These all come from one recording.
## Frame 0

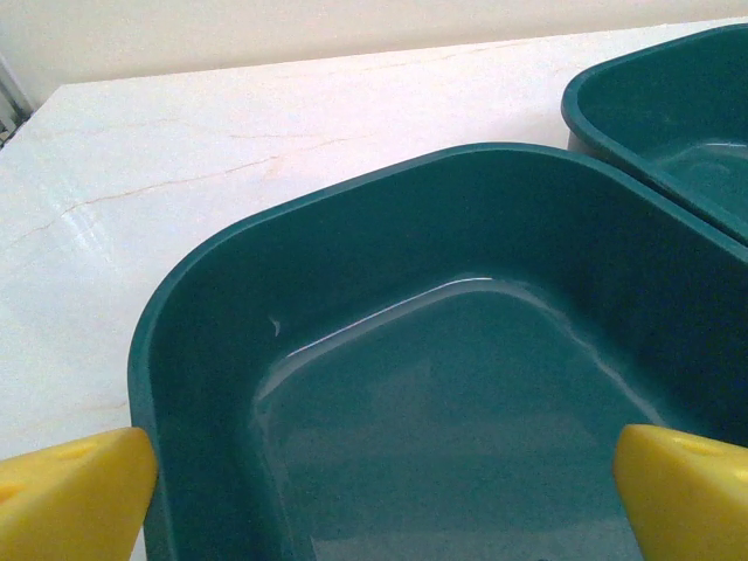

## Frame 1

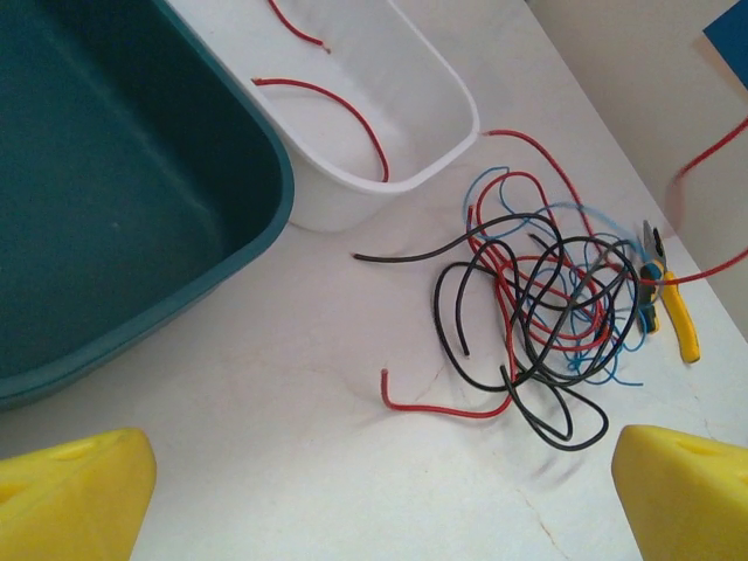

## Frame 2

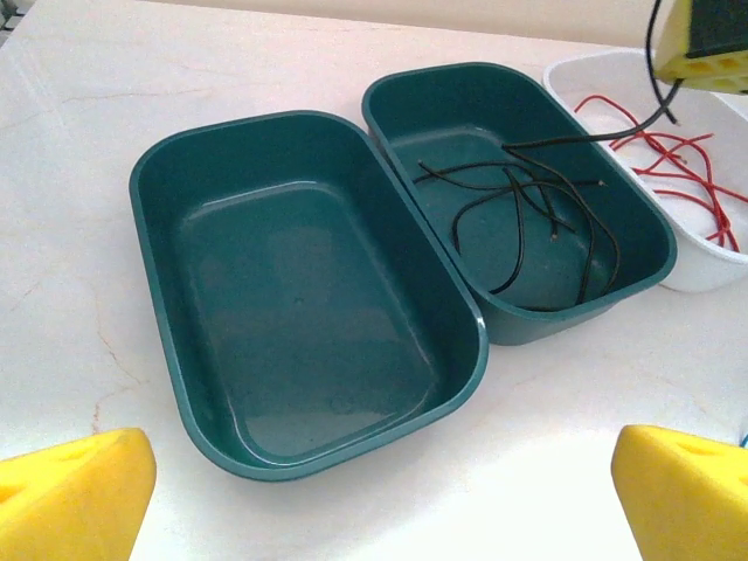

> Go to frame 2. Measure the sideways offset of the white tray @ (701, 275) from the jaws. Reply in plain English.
The horizontal offset in the image from the tool tip to the white tray @ (701, 275) is 23.7 cm right.
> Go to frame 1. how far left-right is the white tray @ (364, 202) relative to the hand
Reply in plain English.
The arm's lateral step to align the jaws with the white tray @ (364, 202) is 0.8 cm left.
